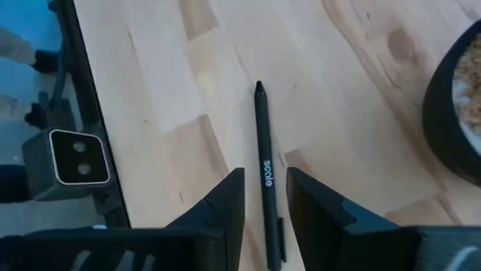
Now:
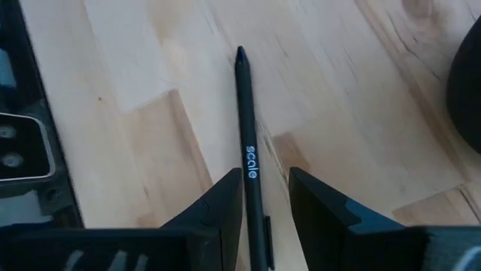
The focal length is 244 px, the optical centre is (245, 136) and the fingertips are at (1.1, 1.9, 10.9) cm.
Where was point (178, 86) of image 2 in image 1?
[208, 112]
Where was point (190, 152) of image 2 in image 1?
[217, 164]
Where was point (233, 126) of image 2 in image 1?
[253, 143]
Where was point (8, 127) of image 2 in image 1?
[80, 143]
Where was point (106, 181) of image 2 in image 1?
[149, 187]
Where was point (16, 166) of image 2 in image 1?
[86, 174]
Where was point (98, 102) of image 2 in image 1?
[143, 123]
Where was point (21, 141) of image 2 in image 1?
[88, 154]
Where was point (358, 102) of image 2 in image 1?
[353, 125]
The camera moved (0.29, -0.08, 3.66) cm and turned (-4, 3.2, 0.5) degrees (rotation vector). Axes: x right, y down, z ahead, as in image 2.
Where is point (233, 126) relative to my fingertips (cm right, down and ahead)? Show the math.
Match in image 1: (253, 143)
Lens distortion: small
Corrected for the turn = (253, 143) rotated by (4, -3.2, -0.5) degrees = (239, 126)
Parallax in x = 239 - 233 = 6 px, too small to triangulate
Depth ~ 15.1 cm
Right of the camera = (x - centre x) * depth / focal length = (233 - 245) * 15.1 / 244 = -0.7 cm
Down from the camera = (y - centre y) * depth / focal length = (126 - 136) * 15.1 / 244 = -0.6 cm
From the fingertips = (right, down, depth) - fingertips = (-0.7, -0.6, 15.1) - (1.1, 1.9, 10.9) = (-1.8, -2.5, 4.2) cm
Between the fingers? no
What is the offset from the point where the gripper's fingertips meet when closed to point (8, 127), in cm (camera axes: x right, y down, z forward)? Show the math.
Match in image 1: (80, 143)
Lens distortion: small
Corrected for the turn = (80, 143) rotated by (4, -3.2, -0.5) degrees = (59, 127)
Parallax in x = 59 - 8 = 51 px
Pixels from centre = 59 - 245 = -186 px
Depth = (focal length * move right - pixels from centre * move ahead) / parallax = (244 * 0.29 - (-186) * 3.66) / 51 = (70.76 - (-680.76)) / 51 = 751.52 / 51 = 14.7 cm
Right of the camera ~ -14.5 cm
Down from the camera ~ -0.5 cm
From the fingertips = (right, down, depth) - fingertips = (-14.5, -0.5, 14.7) - (1.1, 1.9, 10.9) = (-15.6, -2.4, 3.8) cm
Between the fingers? no
